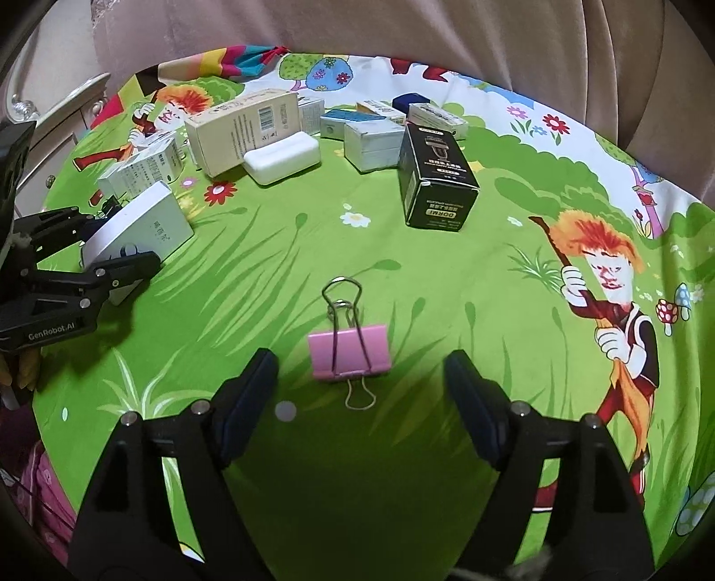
more distant: the pink binder clip located at [351, 352] or the spot at pixel [449, 287] ... spot at pixel [449, 287]
depth to the black box located at [435, 178] (m) ... 0.149
the spot at pixel [436, 198] depth (from camera) (m) ... 0.158
camera depth of the cartoon cloth located at [447, 291] (m) ... 0.147
